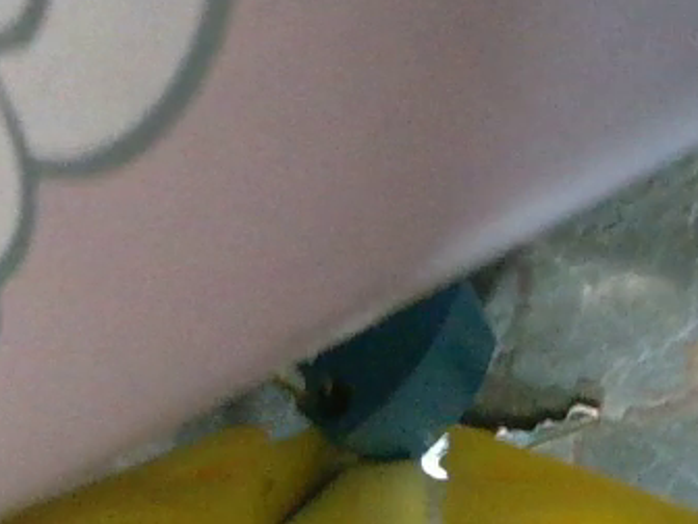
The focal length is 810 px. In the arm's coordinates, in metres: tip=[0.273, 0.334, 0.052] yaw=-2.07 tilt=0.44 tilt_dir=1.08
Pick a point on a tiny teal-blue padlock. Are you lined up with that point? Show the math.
Tiny teal-blue padlock: pixel (404, 373)
Where the gripper would land: (358, 465)
Error right in the image ≈ 0.003 m
Error up in the image ≈ 0.011 m
Image right, in the arm's axes = (cos(yaw), sin(yaw)) = (cos(-2.07), sin(-2.07)) = (-0.479, -0.878)
Image up, in the arm's axes = (-sin(yaw), cos(yaw)) = (0.878, -0.479)
Move = error right × image right + error up × image up = 0.003 × (-0.479, -0.878) + 0.011 × (0.878, -0.479) = (0.008, -0.008) m
Target = tip + move = (0.273, 0.334) + (0.008, -0.008) = (0.281, 0.326) m
Length of the move = √(0.008² + (-0.008)²) = 0.011 m
Lined up (within 0.02 m)? 0.011 < 0.02, so yes
